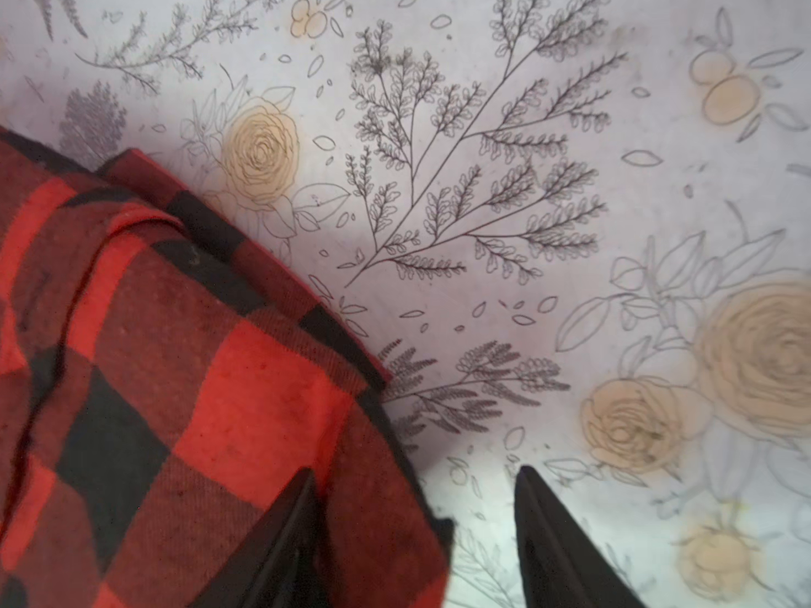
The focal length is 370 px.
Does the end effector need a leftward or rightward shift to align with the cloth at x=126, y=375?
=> left
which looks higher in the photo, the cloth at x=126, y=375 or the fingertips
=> The cloth at x=126, y=375 is higher in the photo.
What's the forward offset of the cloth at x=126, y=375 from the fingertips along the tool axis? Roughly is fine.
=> Roughly 3 centimetres ahead of the tips.
